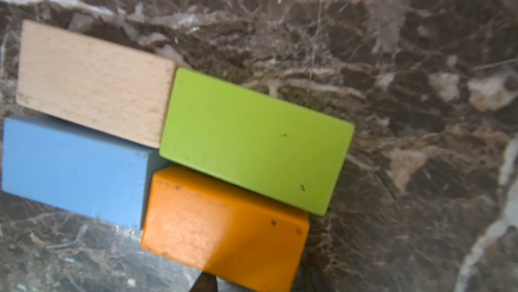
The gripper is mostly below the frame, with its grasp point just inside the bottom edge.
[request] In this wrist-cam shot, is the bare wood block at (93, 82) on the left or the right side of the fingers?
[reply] left
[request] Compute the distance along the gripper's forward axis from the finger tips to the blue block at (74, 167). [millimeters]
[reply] 13 mm
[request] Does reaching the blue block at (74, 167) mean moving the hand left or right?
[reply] left
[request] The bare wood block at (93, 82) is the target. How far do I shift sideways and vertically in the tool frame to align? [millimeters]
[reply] 60 mm left, 68 mm up
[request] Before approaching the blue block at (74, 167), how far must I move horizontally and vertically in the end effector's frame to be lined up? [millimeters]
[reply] 70 mm left, 40 mm up
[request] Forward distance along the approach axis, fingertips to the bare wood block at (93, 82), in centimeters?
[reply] 2.1 cm
